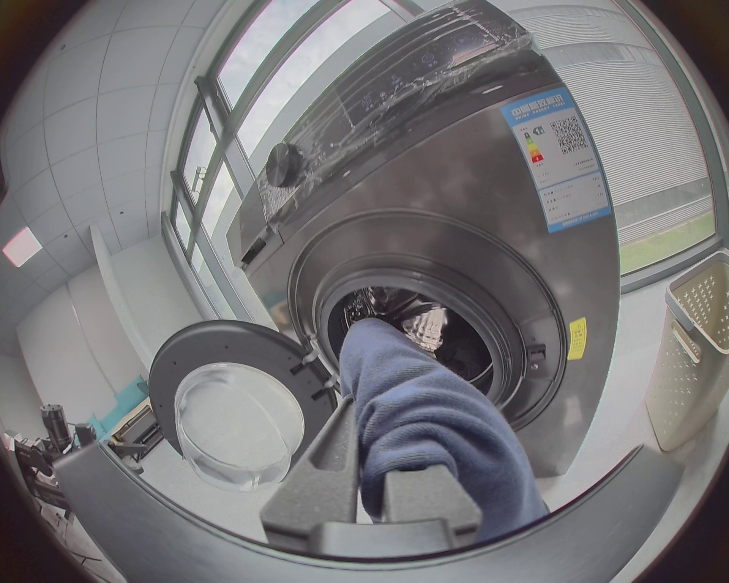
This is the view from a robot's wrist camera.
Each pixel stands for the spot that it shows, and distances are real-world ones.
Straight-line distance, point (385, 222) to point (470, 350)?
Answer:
about 30.5 cm
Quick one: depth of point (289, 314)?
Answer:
about 39.6 cm
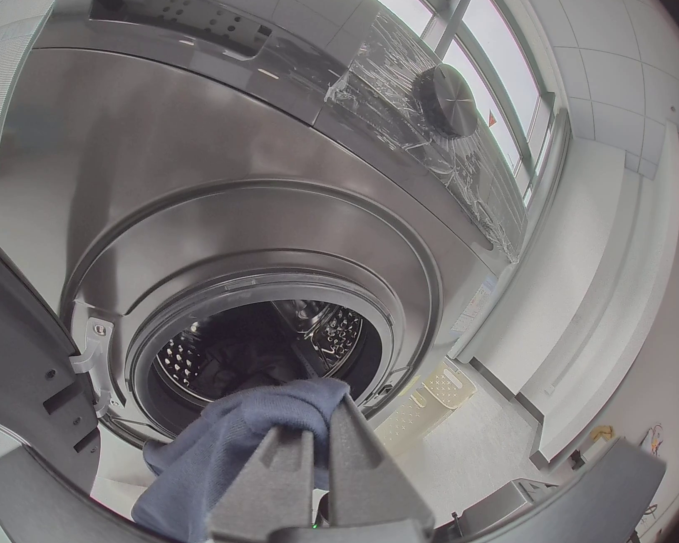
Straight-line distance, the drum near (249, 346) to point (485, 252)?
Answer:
about 42.9 cm
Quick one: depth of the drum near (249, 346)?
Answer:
about 38.9 cm
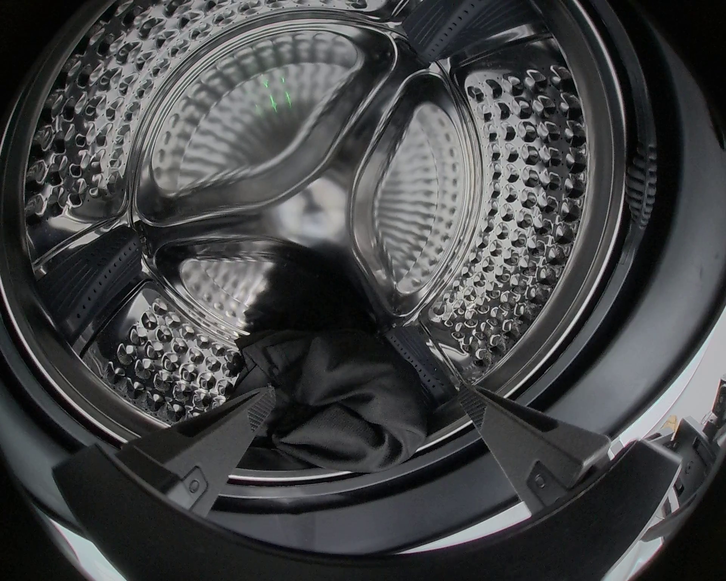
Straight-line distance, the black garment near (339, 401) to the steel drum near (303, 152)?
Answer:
about 22.9 cm
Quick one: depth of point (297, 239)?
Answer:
about 22.4 cm
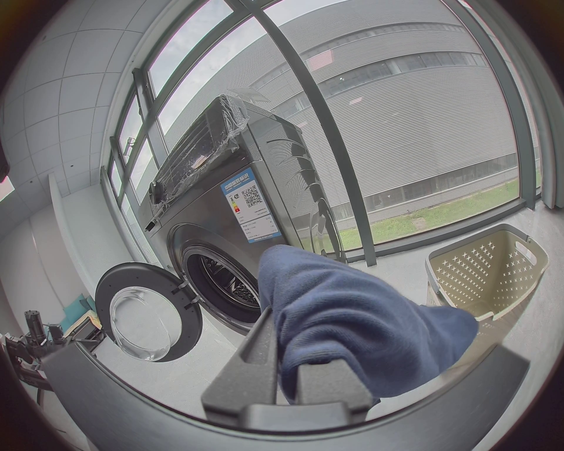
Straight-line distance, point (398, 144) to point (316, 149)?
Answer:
about 48.8 cm
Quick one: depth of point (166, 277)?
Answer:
about 45.3 cm
